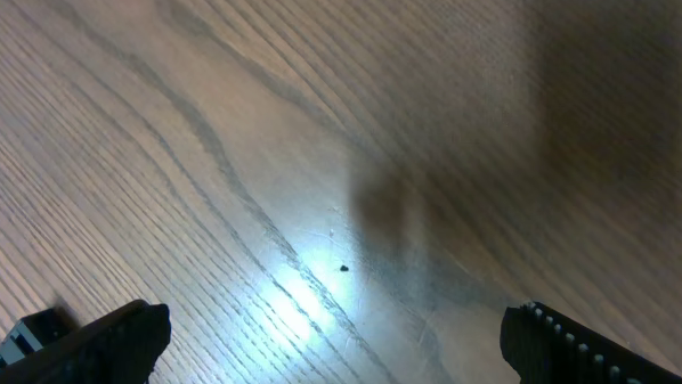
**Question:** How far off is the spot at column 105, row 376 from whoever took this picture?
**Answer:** 0.076 m.

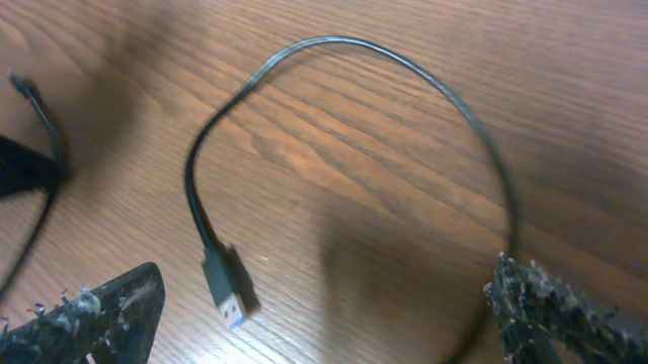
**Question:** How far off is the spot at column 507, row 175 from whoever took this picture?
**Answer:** 0.178 m.

